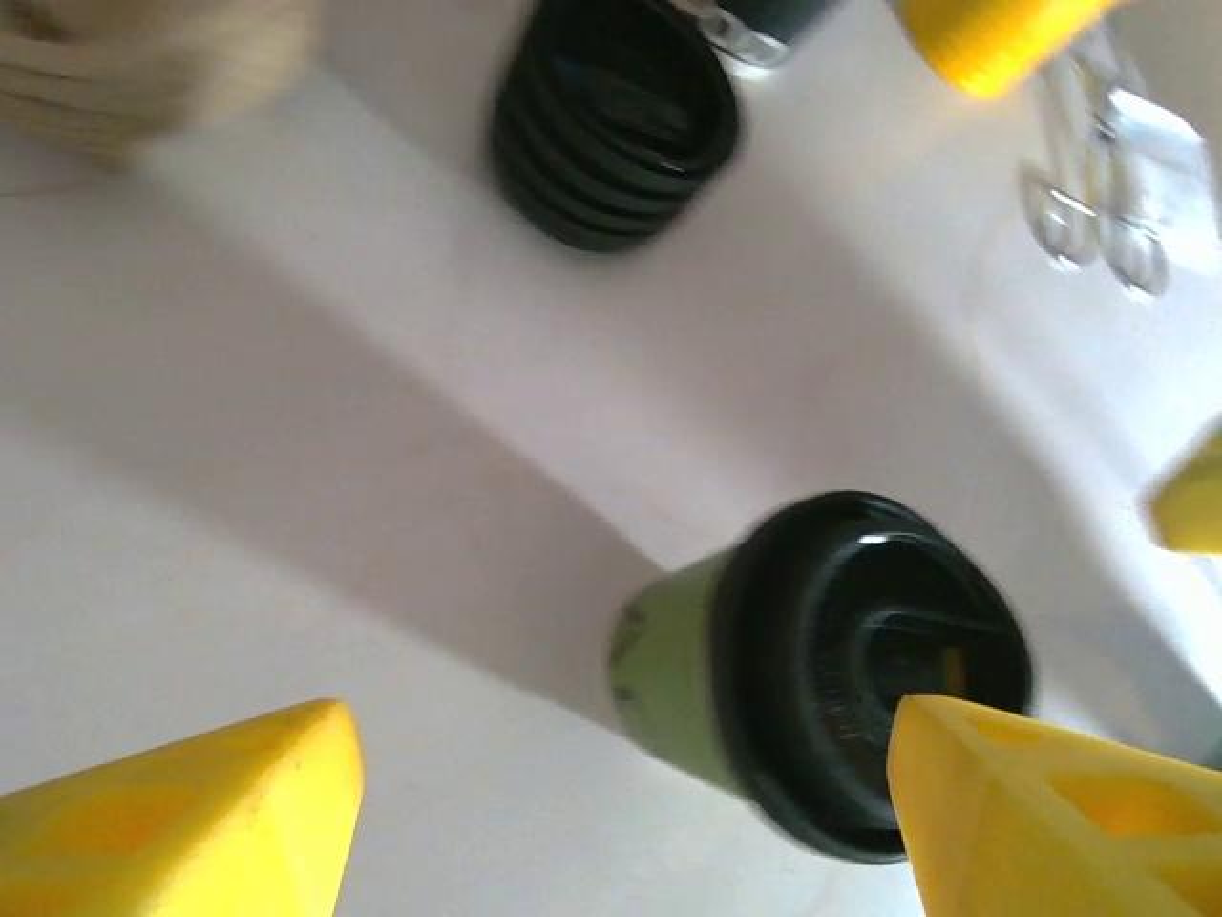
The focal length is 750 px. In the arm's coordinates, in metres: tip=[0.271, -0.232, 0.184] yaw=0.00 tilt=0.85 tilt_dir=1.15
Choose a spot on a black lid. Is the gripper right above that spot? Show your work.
Black lid: at (850, 610)
Going straight down, the gripper lands at: (403, 712)
Gap right in the image ~ 0.079 m
Gap up in the image ~ 0.024 m
Image right, in the arm's axes = (cos(yaw), sin(yaw)) = (cos(0.00), sin(0.00)) = (1.000, 0.000)
Image up, in the arm's axes = (-sin(yaw), cos(yaw)) = (0.000, 1.000)
Move = gap right * image right + gap up * image up = 0.079 * (1.000, 0.000) + 0.024 * (0.000, 1.000) = (0.079, 0.024) m
Goal = tip + move = (0.271, -0.232) + (0.079, 0.024) = (0.350, -0.208) m
Distance to move = sqrt(0.079**2 + 0.024**2) = 0.083 m
Lined up (within 0.02 m)? 0.083 >= 0.02, so no
